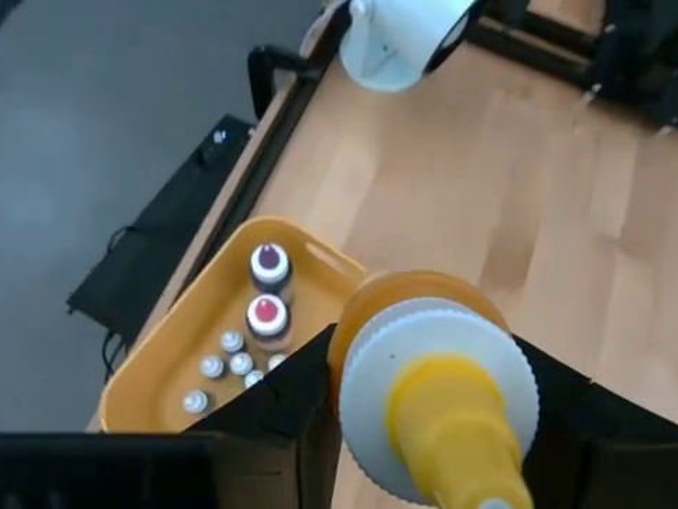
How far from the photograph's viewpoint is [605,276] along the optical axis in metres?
0.481

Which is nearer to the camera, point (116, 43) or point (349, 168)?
point (349, 168)

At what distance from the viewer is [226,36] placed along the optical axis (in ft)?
5.241

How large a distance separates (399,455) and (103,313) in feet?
2.597

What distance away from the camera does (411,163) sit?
1.673 ft

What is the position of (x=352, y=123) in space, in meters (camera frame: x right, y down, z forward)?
(0.016, -0.148, 0.521)

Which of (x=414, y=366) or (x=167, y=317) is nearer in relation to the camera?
(x=414, y=366)

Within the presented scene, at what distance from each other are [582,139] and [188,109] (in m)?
1.244

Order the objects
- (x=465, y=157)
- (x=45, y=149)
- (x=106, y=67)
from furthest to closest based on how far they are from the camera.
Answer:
(x=106, y=67) → (x=45, y=149) → (x=465, y=157)

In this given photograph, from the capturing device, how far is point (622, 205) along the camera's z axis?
0.516 meters

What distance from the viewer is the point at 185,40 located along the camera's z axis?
157.1cm

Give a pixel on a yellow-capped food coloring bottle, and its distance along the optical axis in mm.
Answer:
(439, 396), 62 mm

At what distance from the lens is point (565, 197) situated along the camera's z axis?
513 millimetres

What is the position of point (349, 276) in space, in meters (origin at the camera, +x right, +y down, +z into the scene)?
(0.010, 0.019, 0.399)

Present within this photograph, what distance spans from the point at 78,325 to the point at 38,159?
0.519 metres

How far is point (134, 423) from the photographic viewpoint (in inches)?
13.54

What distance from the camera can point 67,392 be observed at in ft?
3.744
